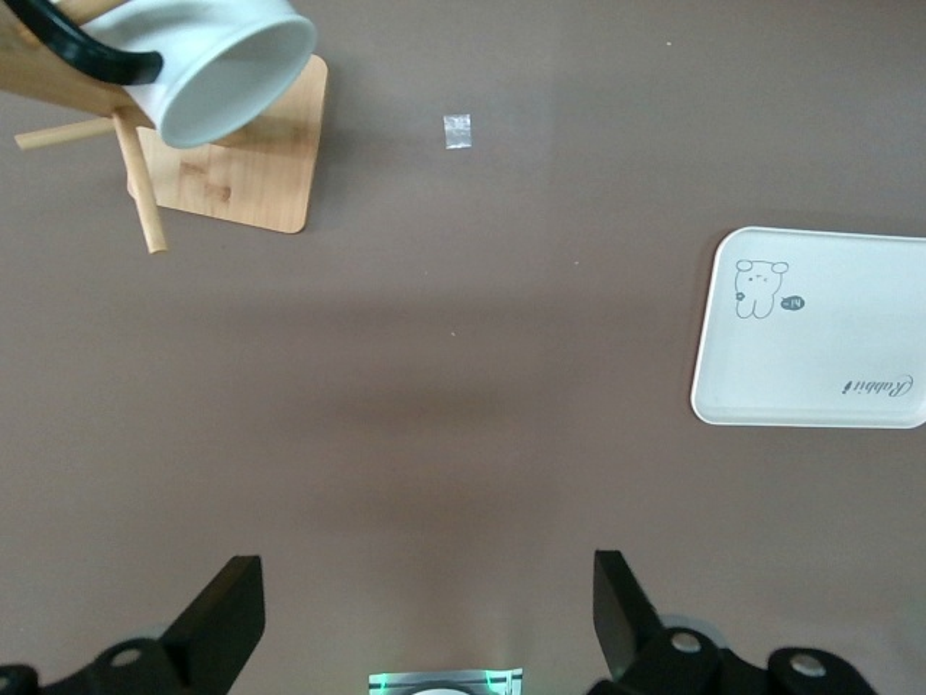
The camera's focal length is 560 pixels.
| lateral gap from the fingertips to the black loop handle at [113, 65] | left 13.1cm |
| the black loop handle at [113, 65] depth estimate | 22.2cm |
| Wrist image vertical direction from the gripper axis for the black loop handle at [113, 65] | up |
